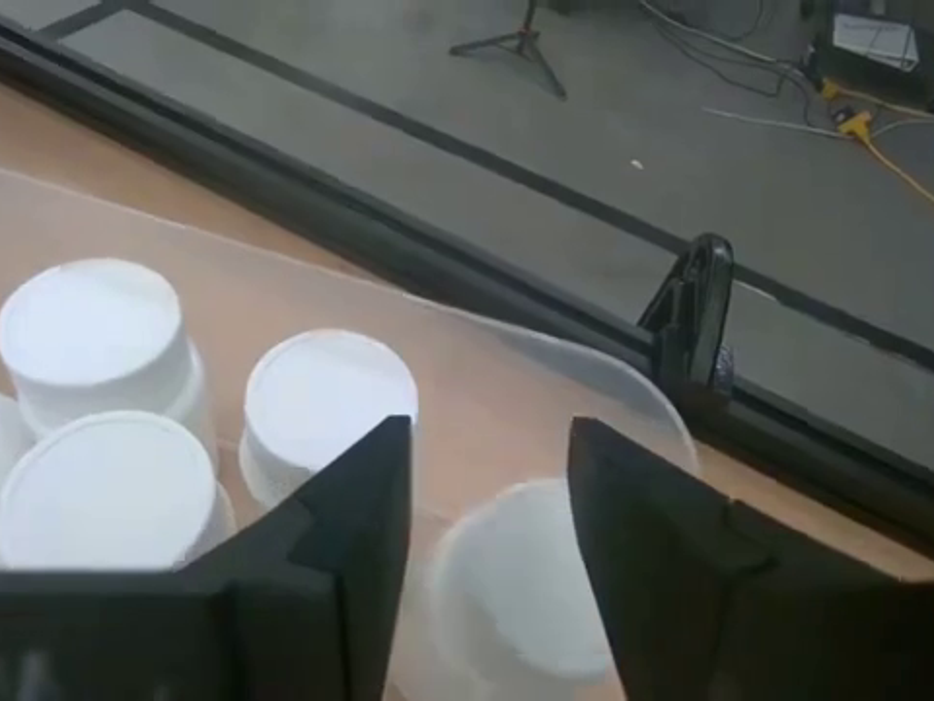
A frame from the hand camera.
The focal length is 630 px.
the black frame rail left/right of gripper: right
Image up/down needed from the gripper axis for the black frame rail: down
L/R of the white cap at (107, 499) w.r.t. gripper: left
forward distance from the jaw tips along the tool axis to the black frame rail (m): 0.095
